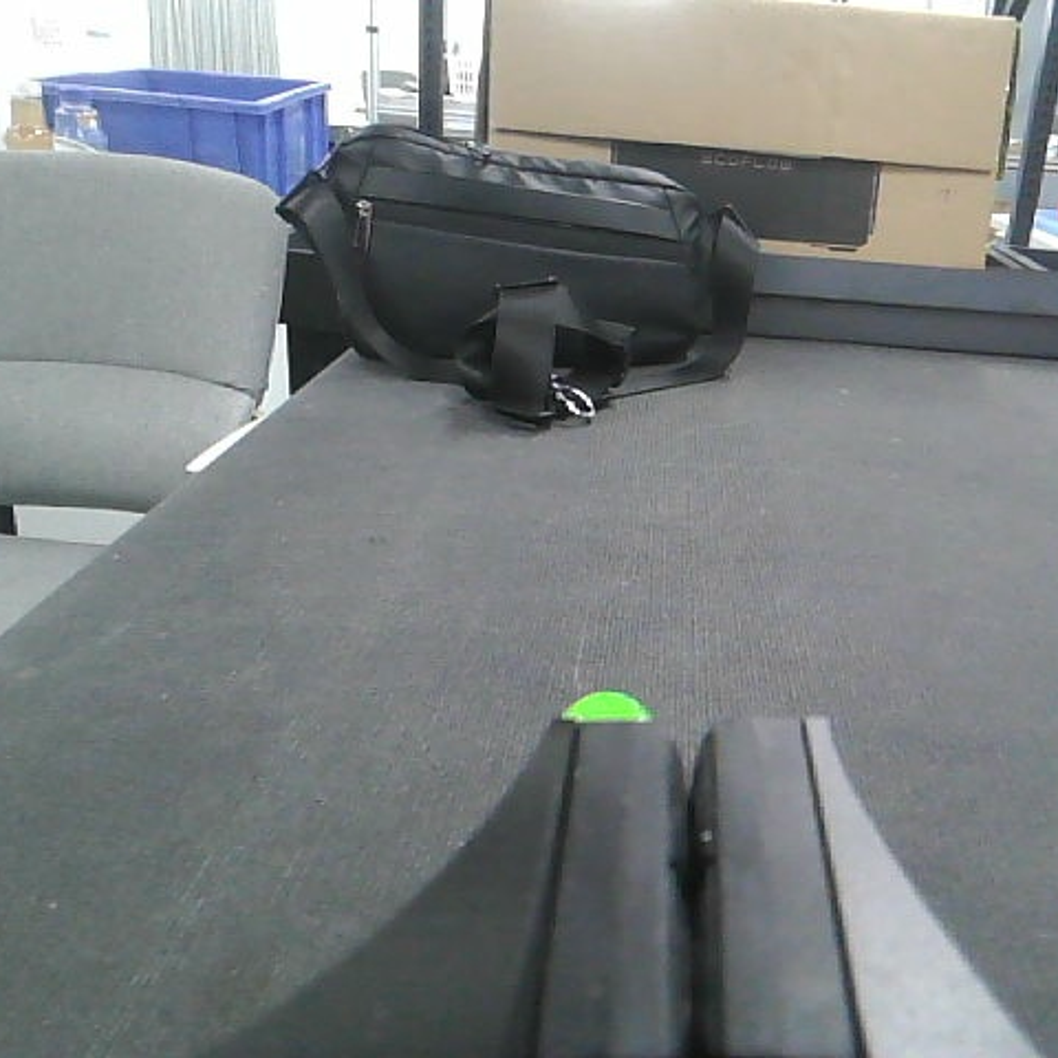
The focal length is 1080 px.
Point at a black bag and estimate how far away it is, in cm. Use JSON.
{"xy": [574, 265], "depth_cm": 83.5}
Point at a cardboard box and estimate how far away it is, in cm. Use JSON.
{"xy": [843, 122], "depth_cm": 95.4}
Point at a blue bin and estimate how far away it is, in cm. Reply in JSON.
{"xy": [256, 126], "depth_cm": 149.3}
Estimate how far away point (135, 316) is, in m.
1.217
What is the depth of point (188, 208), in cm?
120.2
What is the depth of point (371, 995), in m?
0.071
